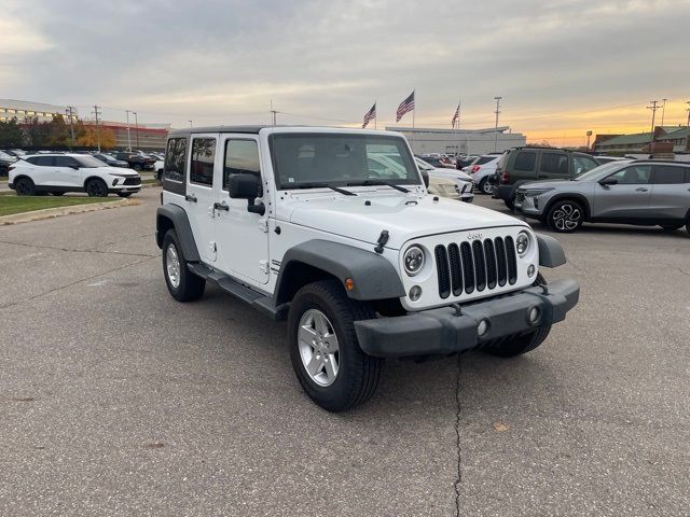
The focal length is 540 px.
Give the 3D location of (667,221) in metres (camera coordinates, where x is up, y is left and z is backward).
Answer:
(0.79, -6.88, -11.45)

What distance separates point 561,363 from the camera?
4.47m

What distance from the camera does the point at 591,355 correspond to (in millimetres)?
4625

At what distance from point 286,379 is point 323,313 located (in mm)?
917

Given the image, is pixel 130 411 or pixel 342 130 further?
pixel 342 130

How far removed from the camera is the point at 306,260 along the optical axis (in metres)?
3.57

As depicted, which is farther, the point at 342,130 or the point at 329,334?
the point at 342,130

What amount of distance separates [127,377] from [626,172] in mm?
11007

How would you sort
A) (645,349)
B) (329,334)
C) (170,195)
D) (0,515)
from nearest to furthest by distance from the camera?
(0,515) → (329,334) → (645,349) → (170,195)

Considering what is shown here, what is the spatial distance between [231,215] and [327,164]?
39.6 inches

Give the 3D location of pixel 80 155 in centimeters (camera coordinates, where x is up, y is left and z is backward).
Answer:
(394, 1012, -2052)

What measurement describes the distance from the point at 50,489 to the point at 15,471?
1.04 feet

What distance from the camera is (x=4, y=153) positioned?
35719 millimetres

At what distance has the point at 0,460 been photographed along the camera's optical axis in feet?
10.0

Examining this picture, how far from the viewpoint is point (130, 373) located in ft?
14.0

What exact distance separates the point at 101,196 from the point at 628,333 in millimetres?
19095

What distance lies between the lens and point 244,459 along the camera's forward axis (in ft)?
10.1

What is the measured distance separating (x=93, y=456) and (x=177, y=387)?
0.96 metres

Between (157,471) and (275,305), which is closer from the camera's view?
(157,471)

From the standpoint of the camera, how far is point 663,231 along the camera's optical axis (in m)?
12.5

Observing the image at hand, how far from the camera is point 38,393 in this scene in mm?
3900

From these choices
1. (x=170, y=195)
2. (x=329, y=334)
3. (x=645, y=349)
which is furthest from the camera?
(x=170, y=195)

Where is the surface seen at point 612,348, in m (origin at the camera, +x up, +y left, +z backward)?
(-0.81, -2.40, -4.82)
